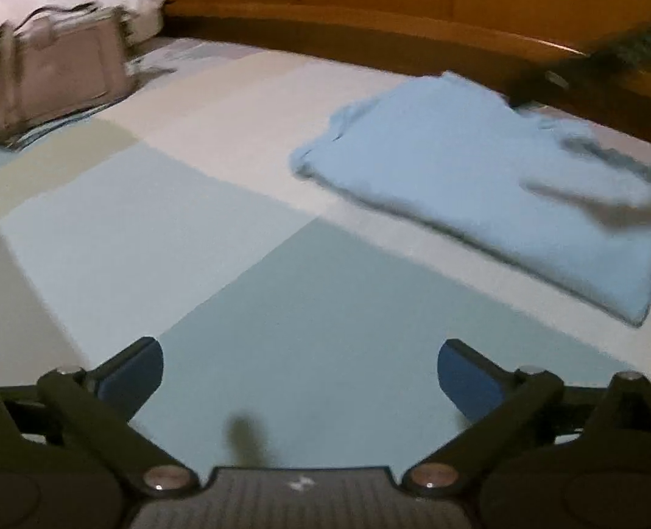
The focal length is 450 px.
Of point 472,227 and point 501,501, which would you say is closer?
point 501,501

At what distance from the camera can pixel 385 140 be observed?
13.99 inches

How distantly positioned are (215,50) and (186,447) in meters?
0.67

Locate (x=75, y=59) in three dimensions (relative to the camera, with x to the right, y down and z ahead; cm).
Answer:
(-32.6, -26.4, 48.7)

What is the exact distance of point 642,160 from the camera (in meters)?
0.37

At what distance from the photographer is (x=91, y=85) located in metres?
0.51

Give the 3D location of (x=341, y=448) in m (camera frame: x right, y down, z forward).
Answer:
(0.008, 0.081, 0.190)

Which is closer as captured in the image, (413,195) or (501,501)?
(501,501)

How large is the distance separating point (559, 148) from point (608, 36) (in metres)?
0.20

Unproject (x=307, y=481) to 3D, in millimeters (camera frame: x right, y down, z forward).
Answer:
(-2, 32, 63)

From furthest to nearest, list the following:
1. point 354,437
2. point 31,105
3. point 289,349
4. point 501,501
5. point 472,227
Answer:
point 31,105 > point 472,227 > point 289,349 > point 354,437 > point 501,501

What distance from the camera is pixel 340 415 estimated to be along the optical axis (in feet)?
0.67

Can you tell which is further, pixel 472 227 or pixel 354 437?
pixel 472 227

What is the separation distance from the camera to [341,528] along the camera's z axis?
0.05m

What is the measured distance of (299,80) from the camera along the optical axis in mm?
536

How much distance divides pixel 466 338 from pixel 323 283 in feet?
0.29

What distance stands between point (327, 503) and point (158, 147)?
1.384 feet

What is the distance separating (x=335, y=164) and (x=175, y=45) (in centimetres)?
57.4

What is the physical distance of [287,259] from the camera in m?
0.28

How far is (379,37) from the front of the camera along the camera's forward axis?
553 millimetres

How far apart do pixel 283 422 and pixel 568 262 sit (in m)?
0.18

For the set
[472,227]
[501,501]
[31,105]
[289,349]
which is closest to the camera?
[501,501]

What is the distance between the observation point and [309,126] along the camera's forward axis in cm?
42.9
